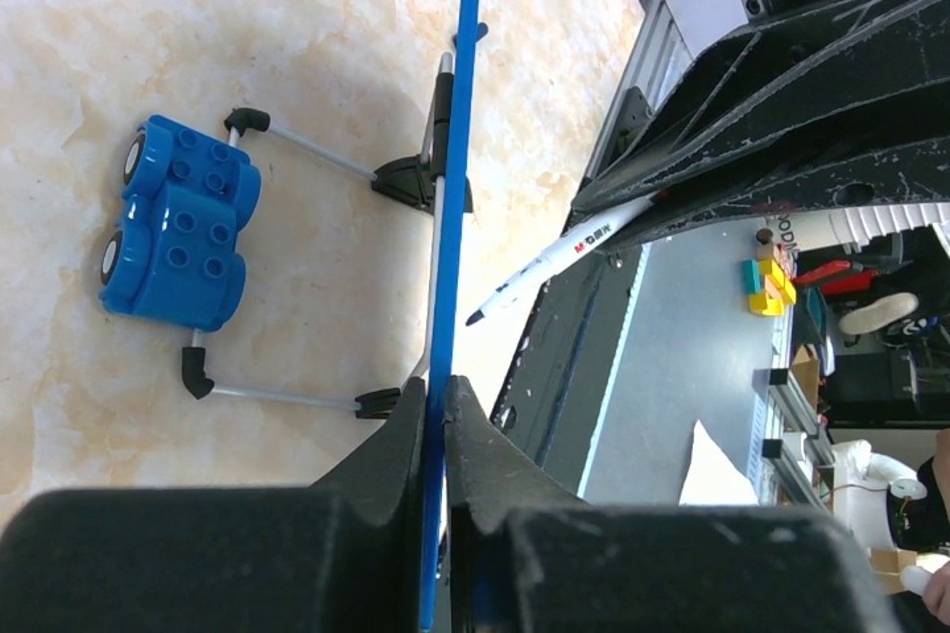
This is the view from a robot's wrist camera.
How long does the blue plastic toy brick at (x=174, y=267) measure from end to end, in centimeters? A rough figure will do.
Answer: Around 9 centimetres.
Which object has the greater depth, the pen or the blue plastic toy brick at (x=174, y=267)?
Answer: The blue plastic toy brick.
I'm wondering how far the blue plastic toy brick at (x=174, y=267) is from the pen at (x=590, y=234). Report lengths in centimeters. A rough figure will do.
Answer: Around 17 centimetres.
